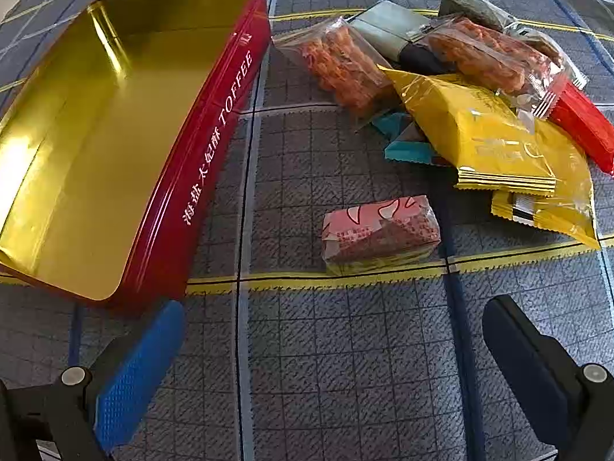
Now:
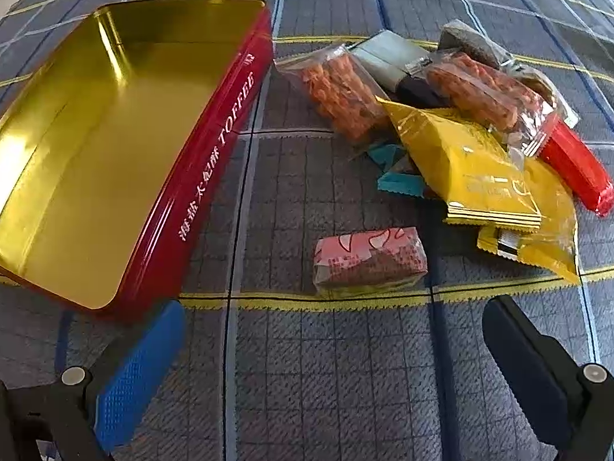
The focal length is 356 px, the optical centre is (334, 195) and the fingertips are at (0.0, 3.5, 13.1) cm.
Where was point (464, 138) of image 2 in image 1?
[471, 102]
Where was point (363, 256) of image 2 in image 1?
[372, 228]
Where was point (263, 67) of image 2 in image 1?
[261, 45]
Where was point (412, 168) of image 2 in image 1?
[419, 135]
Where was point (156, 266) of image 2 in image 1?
[160, 254]
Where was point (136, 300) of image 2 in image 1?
[141, 291]
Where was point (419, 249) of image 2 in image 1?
[431, 218]
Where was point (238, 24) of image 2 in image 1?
[233, 4]
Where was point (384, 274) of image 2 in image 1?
[396, 246]
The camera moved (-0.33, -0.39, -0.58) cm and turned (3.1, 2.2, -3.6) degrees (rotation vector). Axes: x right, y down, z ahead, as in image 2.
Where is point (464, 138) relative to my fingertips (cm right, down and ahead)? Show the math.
Same point in image 1: (471, 102)
Lens distortion: too large to triangulate
Depth by eye ≈ 17.5 cm
Right of the camera ≈ 6.7 cm
Down from the camera ≈ -3.0 cm
Offset = (right, down, depth) - fingertips = (6.7, -3.0, 17.5) - (0.0, 3.5, 13.1) = (6.7, -6.5, 4.4) cm
If I closed now, would that point be between the fingertips? no
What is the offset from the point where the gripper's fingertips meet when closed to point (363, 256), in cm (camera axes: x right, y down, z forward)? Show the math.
Same point in image 1: (372, 228)
Lens distortion: small
Corrected for the turn = (372, 228) rotated by (-3.1, -2.2, 3.6) degrees = (356, 249)
Disparity in x = 356 - 363 = -7 px, too small to triangulate
Depth by eye ≈ 15.2 cm
Right of the camera = (x - centre x) * depth / focal length = (363 - 334) * 15.2 / 356 = 1.2 cm
Down from the camera = (y - centre y) * depth / focal length = (256 - 195) * 15.2 / 356 = 2.6 cm
Offset = (right, down, depth) - fingertips = (1.2, 2.6, 15.2) - (0.0, 3.5, 13.1) = (1.2, -0.9, 2.1) cm
If I closed now, would that point be between the fingertips? no
